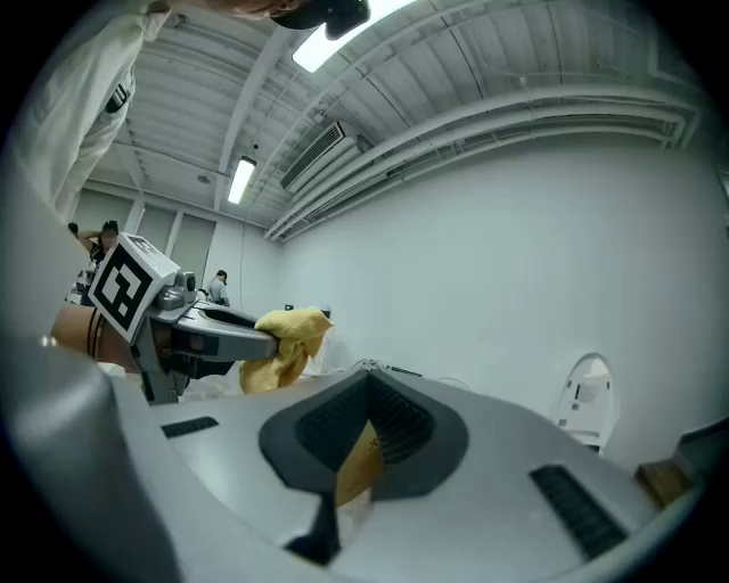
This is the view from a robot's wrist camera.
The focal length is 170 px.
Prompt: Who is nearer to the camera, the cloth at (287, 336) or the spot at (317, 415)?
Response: The spot at (317, 415).

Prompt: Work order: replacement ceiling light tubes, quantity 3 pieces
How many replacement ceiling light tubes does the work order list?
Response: The work order lists 3 pieces.

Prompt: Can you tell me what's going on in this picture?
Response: A fisheye view from a gripper shows a person in a white-walled room using another gripper device, marked with a black-and-white square pattern, to hold a yellow cloth.

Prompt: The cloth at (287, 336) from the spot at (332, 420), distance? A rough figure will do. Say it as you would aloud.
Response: Twelve centimetres.

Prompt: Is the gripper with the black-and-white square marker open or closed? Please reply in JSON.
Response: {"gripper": "closed"}

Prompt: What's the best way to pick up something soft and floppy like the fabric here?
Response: Pinch a fold and lift gently.

